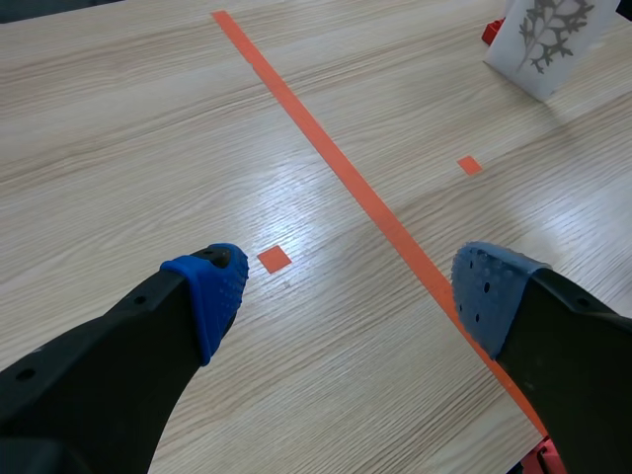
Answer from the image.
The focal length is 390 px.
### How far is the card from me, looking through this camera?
Around 0.402 m.

